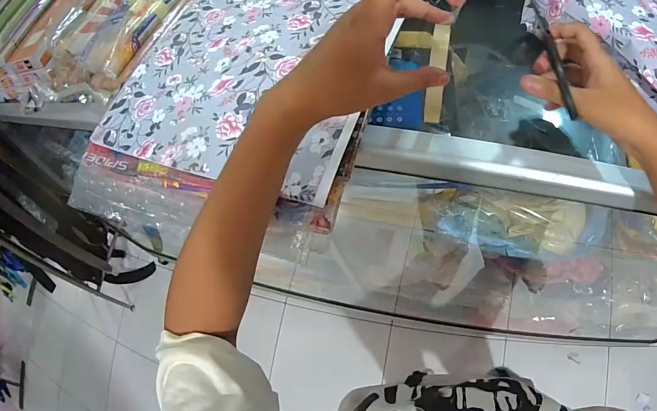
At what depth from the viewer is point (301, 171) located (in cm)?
30.7

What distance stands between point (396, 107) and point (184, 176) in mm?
239

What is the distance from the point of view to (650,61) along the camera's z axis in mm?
247

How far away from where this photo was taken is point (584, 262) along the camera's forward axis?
632 mm

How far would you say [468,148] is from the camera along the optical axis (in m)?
0.317

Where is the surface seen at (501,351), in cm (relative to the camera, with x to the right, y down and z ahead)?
(57.0, 51.8, 115.9)

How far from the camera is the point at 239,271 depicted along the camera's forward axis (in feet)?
0.924

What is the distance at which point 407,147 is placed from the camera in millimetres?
335

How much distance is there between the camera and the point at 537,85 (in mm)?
251

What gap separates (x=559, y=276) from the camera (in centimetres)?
61.6

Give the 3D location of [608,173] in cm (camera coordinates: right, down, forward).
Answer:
(24.9, -2.9, 27.7)

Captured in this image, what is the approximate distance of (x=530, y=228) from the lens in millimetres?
423

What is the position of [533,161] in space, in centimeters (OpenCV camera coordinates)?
(17.8, -3.9, 30.0)
